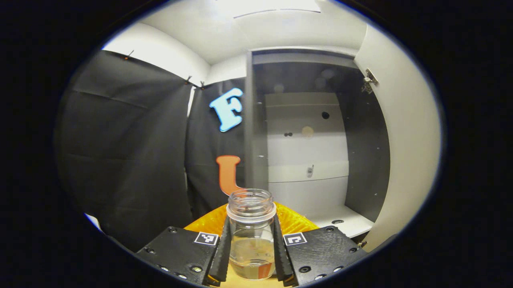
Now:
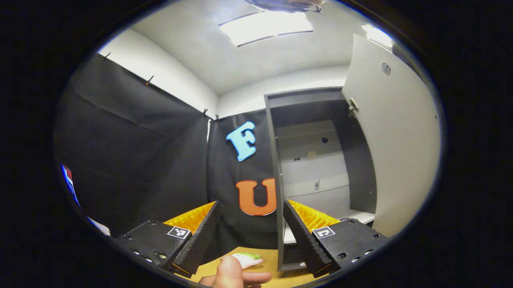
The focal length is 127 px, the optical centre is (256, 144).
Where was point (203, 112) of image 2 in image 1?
[187, 79]
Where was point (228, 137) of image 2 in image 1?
[212, 104]
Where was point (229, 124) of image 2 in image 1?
[215, 91]
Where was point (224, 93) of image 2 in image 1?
[216, 62]
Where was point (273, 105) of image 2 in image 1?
[259, 61]
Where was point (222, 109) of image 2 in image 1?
[210, 76]
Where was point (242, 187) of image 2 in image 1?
[223, 162]
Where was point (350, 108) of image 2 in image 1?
[366, 79]
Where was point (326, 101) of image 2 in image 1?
[333, 66]
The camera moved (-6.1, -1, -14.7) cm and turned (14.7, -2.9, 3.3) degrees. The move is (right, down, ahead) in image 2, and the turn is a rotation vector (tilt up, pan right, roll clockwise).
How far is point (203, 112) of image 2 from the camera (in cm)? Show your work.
In image 1: (187, 79)
Lens distortion: too large to triangulate
Depth ≈ 118.7 cm
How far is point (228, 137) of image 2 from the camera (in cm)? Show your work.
In image 1: (212, 104)
Lens distortion: too large to triangulate
Depth ≈ 116.1 cm
